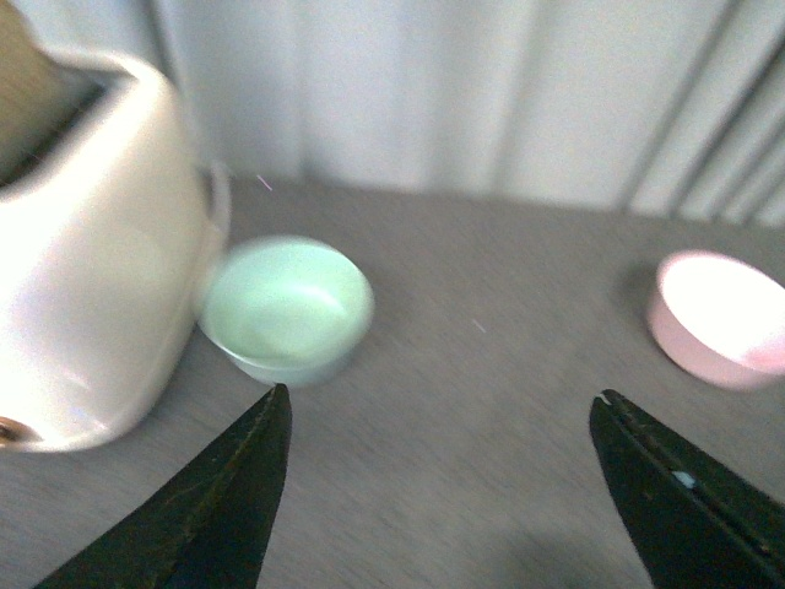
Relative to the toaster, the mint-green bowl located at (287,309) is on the right in the image.
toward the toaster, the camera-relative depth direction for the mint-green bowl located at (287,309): closer
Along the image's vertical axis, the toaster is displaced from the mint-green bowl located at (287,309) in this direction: up.
